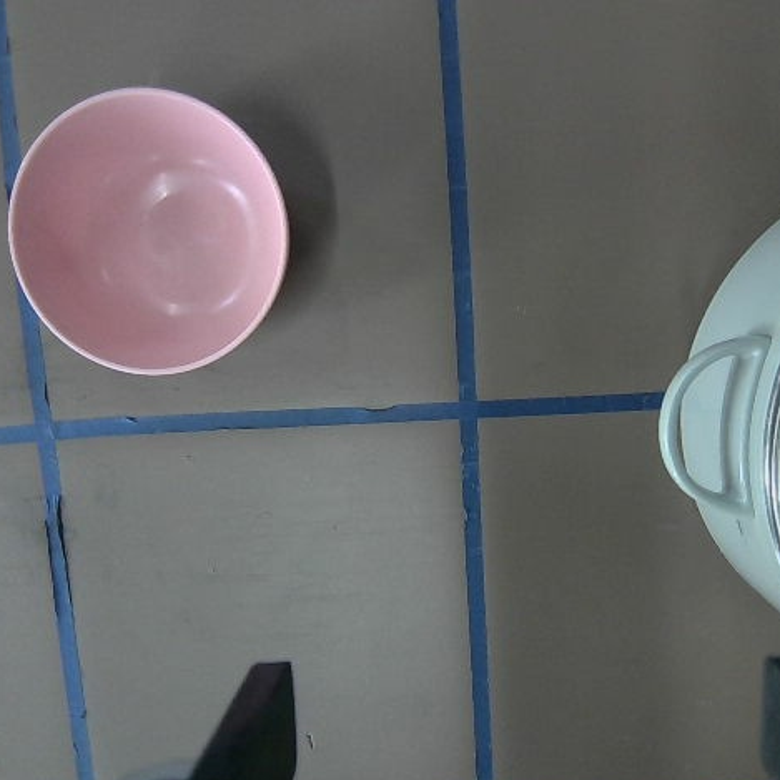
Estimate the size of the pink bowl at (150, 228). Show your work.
Real size ≈ 13.3 cm
Edges: (83, 101), (212, 360)
Size in pixels = √((212 − 83)² + (360 − 101)²) = 289 px
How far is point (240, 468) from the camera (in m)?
0.43
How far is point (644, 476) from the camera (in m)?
0.43
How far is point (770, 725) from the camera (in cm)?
14.3
